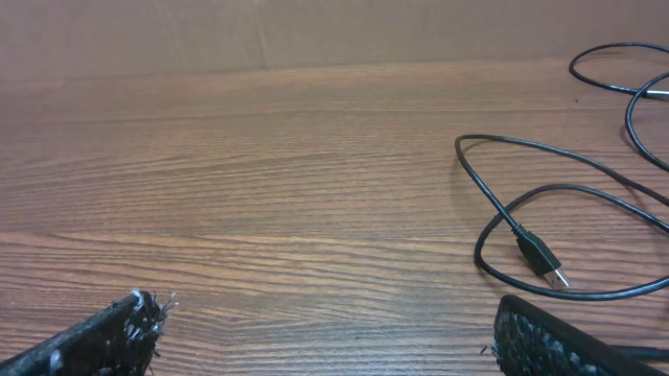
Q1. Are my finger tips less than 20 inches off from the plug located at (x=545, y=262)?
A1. yep

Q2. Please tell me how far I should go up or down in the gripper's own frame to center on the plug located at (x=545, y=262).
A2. down 2.8 inches

